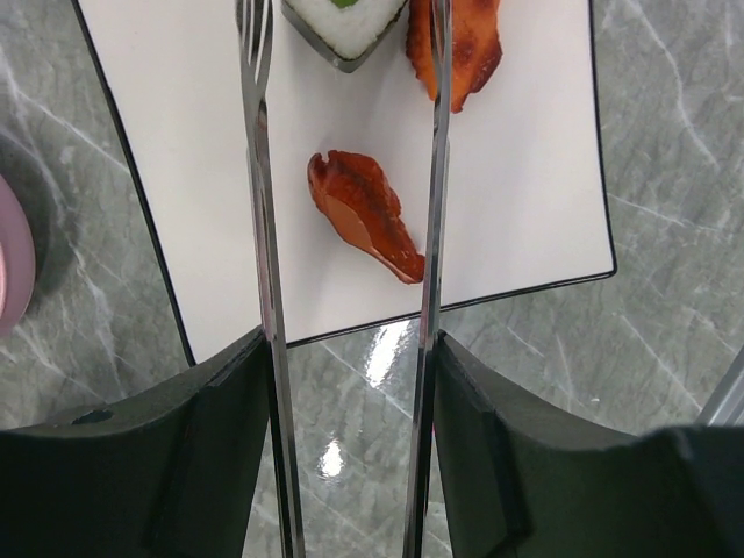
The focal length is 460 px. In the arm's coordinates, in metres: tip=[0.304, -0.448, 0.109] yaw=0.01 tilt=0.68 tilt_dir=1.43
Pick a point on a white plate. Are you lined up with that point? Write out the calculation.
White plate: pixel (528, 227)
Going straight down, the gripper lands at: (341, 285)
Gap right in the picture ~ 0.091 m
Gap up in the picture ~ 0.028 m
Picture right, in the arm's axes = (cos(yaw), sin(yaw)) = (cos(0.01), sin(0.01)) = (1.000, 0.010)
Picture up, in the arm's axes = (-sin(yaw), cos(yaw)) = (-0.010, 1.000)
Move = gap right * picture right + gap up * picture up = 0.091 * (1.000, 0.010) + 0.028 * (-0.010, 1.000) = (0.091, 0.029) m
New position = tip + move = (0.304, -0.448) + (0.091, 0.029) = (0.395, -0.419) m
Length of the move = sqrt(0.091**2 + 0.029**2) = 0.096 m
Lined up (within 0.02 m)? 0.096 >= 0.02, so no
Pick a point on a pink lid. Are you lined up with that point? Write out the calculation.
Pink lid: pixel (21, 279)
Going straight down, the gripper lands at: (341, 285)
Gap right in the picture ~ -0.136 m
Gap up in the picture ~ 0.007 m
Picture right, in the arm's axes = (cos(yaw), sin(yaw)) = (cos(0.01), sin(0.01)) = (1.000, 0.010)
Picture up, in the arm's axes = (-sin(yaw), cos(yaw)) = (-0.010, 1.000)
Move = gap right * picture right + gap up * picture up = -0.136 * (1.000, 0.010) + 0.007 * (-0.010, 1.000) = (-0.136, 0.006) m
New position = tip + move = (0.304, -0.448) + (-0.136, 0.006) = (0.168, -0.442) m
Length of the move = sqrt((-0.136)**2 + 0.006**2) = 0.136 m
Lined up (within 0.02 m)? 0.136 >= 0.02, so no
